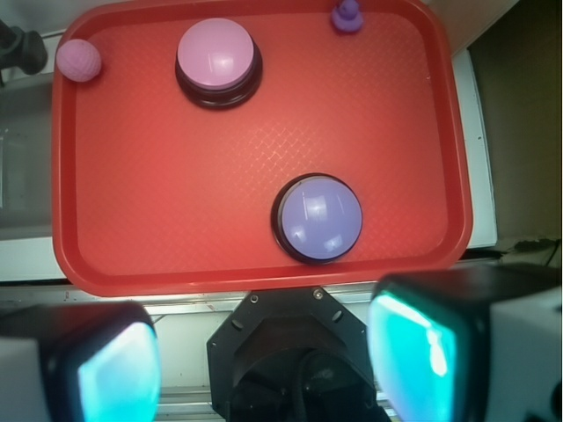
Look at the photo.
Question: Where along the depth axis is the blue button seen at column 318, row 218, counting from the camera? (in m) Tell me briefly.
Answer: 0.265 m from the camera.

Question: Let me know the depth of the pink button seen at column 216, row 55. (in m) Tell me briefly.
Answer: That's 0.280 m.

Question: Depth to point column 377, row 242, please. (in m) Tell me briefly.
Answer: Approximately 0.310 m.

